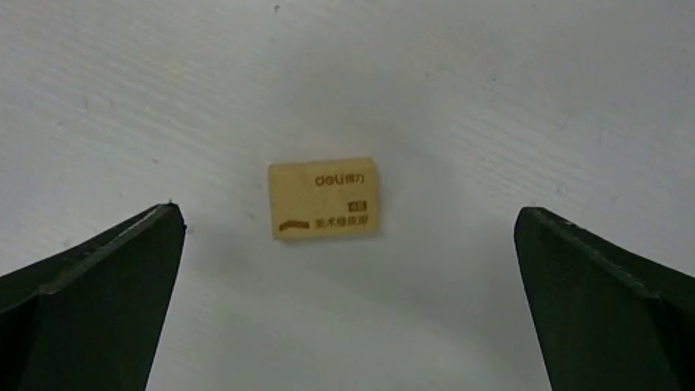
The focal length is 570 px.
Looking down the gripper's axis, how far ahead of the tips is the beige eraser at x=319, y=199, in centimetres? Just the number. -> 1.6
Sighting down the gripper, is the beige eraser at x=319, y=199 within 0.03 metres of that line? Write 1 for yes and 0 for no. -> 1
